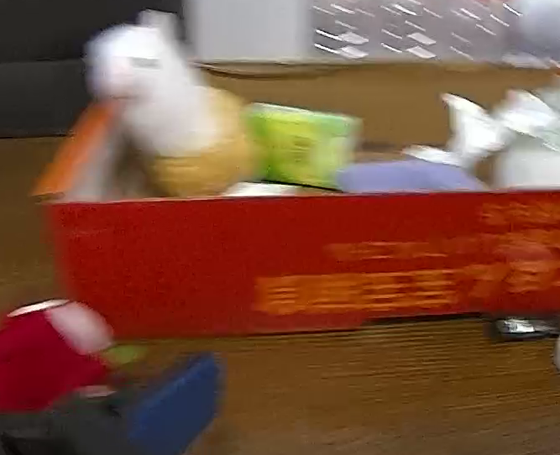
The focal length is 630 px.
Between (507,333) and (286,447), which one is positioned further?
(507,333)

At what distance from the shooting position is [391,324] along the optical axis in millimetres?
278

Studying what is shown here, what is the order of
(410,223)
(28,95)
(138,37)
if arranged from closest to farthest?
(410,223)
(138,37)
(28,95)

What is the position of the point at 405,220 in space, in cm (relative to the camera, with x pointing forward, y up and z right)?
(24.6, 0.3, 5.0)

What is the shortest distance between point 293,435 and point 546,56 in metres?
0.47

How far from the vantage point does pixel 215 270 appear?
25.4cm

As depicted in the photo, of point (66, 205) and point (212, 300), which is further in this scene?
point (212, 300)

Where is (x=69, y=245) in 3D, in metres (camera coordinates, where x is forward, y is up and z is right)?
(0.245, -0.008, -0.086)

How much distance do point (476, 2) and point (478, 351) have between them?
14.96 inches

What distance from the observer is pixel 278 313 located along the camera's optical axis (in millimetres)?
268

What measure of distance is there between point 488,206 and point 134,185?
0.21 m

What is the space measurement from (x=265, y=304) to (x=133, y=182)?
0.472ft

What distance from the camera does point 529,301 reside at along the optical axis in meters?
0.27

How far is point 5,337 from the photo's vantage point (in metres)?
0.21

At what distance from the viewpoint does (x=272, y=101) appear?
1.469ft

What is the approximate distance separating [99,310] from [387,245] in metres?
0.13

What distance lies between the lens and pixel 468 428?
22.0 centimetres

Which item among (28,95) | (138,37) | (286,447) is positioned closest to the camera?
(286,447)

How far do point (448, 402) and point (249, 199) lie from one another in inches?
4.36

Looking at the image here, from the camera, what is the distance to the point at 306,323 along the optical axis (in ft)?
0.89

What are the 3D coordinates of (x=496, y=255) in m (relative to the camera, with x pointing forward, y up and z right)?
(0.258, -0.013, 0.092)

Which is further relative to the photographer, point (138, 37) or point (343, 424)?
point (138, 37)

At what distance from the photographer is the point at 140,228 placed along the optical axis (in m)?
0.24
